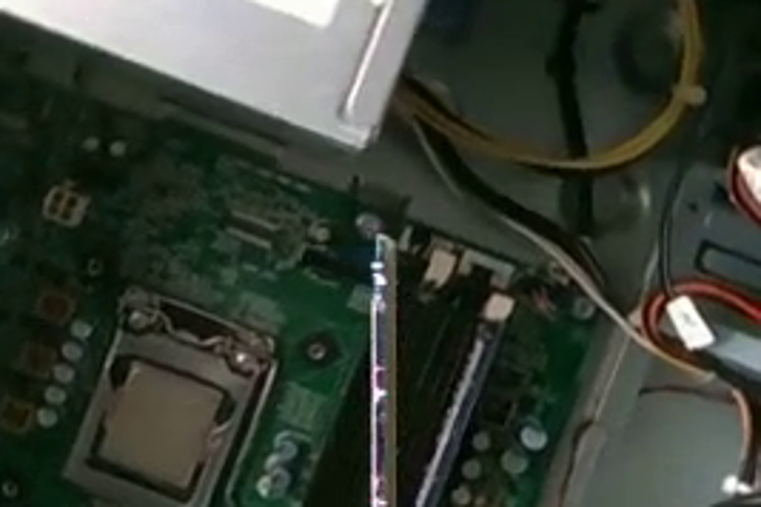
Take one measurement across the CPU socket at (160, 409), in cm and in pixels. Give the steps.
Real size ~ 4.8 cm
Endpoints: (98, 386), (242, 441)
Size in pixels = sqrt((242 - 98)**2 + (441 - 386)**2) = 154 px
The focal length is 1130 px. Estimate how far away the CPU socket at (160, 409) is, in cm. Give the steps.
Depth = focal length * real size / size in pixels = 1130 * 4.8 / 154 = 35.2 cm
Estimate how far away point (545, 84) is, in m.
0.369
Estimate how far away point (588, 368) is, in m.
0.368
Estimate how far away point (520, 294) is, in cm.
35.8
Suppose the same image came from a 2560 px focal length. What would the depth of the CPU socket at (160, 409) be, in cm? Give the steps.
Depth = focal length * real size / size in pixels = 2560 * 4.8 / 154 = 79.8 cm
